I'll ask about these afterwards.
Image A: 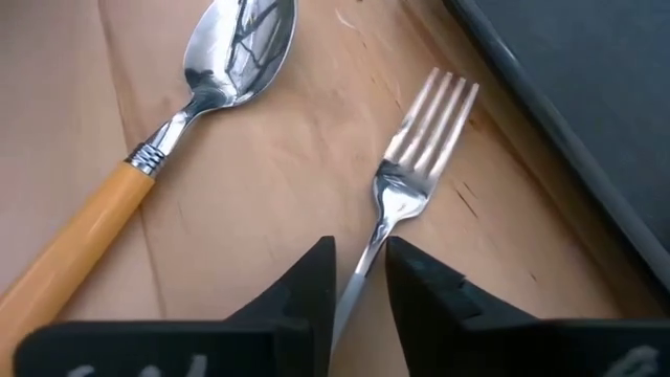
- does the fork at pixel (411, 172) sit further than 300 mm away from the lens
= No
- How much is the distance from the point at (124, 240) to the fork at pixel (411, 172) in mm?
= 96
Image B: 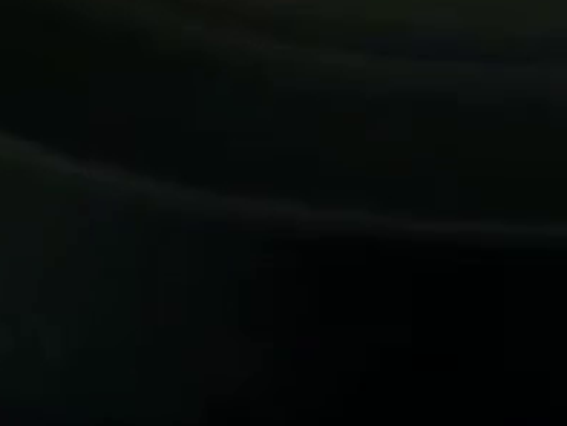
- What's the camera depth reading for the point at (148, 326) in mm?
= 106
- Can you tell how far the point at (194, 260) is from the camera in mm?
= 104
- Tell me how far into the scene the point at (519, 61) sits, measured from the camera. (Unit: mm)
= 95
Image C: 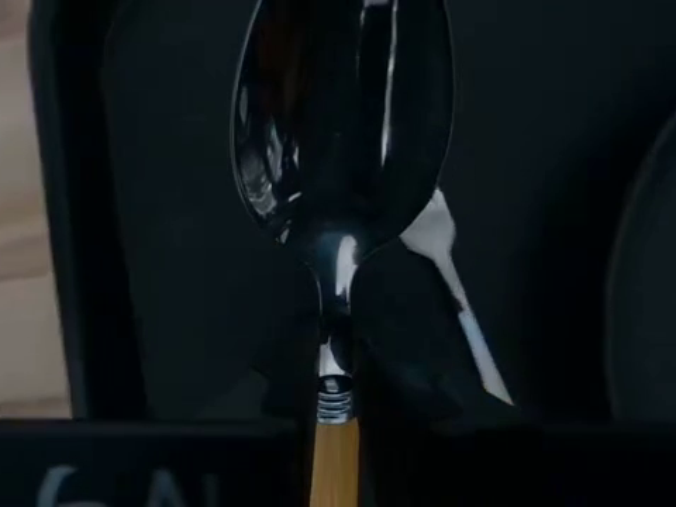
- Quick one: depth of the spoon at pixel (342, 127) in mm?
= 108
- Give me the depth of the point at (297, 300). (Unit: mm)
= 177
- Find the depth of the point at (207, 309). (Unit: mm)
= 176
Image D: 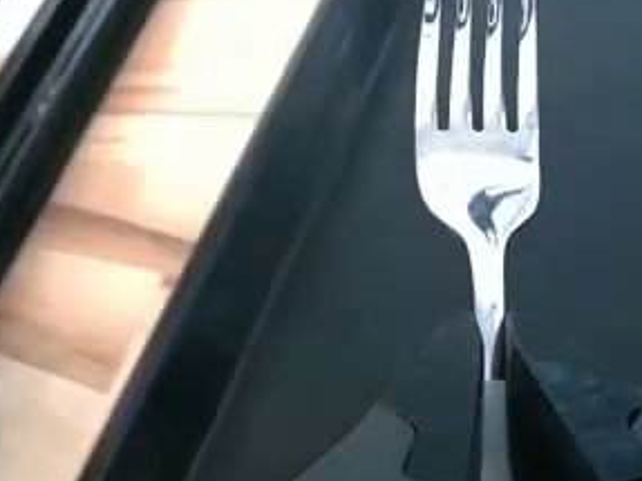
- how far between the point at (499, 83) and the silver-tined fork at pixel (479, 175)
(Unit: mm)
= 26
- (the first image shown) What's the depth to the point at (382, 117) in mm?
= 127
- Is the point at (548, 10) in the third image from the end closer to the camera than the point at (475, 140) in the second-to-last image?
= Yes
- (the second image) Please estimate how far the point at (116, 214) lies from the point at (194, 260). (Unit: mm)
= 10
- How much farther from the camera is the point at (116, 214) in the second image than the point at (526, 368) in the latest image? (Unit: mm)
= 23
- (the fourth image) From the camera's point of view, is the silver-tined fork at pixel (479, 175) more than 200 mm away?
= No
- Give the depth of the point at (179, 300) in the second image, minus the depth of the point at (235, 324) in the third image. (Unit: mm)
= -71
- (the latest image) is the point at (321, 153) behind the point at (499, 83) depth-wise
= Yes
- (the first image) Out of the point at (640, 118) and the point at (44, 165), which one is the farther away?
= point at (640, 118)
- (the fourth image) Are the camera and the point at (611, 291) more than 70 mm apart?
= Yes
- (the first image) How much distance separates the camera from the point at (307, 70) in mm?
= 136
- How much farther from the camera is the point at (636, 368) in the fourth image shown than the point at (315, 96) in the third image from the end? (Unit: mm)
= 63
